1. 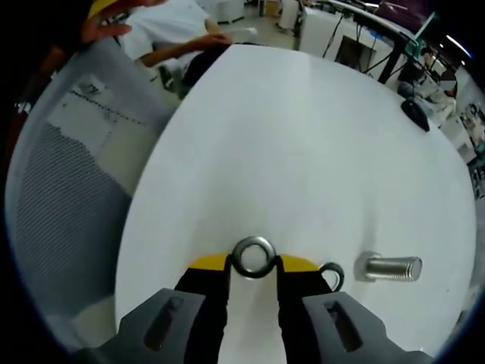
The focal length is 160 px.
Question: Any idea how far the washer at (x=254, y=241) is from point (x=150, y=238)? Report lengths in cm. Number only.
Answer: 9.6

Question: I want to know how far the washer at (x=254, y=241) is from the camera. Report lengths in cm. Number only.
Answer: 12.3

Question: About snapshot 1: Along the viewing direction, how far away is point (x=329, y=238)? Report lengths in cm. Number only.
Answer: 12.0

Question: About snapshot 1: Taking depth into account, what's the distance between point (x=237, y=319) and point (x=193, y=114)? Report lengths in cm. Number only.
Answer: 22.1

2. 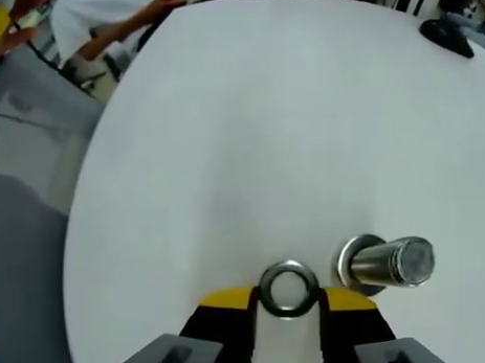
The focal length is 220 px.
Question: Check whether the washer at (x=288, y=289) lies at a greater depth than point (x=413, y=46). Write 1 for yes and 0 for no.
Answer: 0

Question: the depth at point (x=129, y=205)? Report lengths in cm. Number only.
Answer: 15.4

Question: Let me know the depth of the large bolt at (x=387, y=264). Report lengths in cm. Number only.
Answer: 5.9

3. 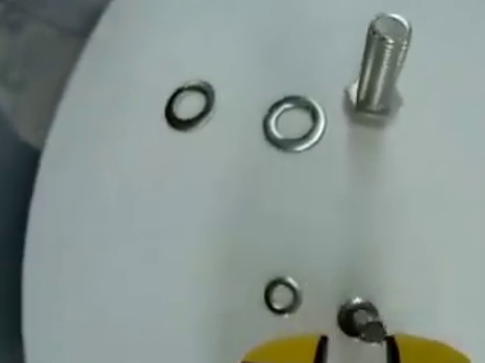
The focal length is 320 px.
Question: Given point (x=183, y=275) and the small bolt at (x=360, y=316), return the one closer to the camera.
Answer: small bolt at (x=360, y=316)

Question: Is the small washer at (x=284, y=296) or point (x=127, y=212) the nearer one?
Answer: small washer at (x=284, y=296)

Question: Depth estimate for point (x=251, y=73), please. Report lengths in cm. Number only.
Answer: 20.1

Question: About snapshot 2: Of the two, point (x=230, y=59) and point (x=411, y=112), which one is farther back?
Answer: point (x=230, y=59)

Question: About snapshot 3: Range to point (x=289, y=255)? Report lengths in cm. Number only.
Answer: 16.0

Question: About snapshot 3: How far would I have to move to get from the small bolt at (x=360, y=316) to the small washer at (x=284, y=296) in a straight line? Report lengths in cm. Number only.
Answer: 3.9

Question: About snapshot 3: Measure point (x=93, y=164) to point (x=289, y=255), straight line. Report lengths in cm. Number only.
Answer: 14.7

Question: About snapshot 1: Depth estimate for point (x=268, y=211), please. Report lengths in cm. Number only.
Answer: 13.2

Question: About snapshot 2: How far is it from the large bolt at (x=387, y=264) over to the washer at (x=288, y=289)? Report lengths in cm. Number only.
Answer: 6.9

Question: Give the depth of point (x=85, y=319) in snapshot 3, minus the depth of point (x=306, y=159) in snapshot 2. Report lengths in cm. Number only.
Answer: 3.5

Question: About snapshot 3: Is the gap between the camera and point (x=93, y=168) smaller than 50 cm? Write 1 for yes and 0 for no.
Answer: 1

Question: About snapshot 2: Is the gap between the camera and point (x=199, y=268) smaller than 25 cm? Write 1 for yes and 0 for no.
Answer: 1

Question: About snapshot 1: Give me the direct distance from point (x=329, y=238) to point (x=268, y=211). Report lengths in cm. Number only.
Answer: 6.1

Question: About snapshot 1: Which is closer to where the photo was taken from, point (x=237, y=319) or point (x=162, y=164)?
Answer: point (x=237, y=319)

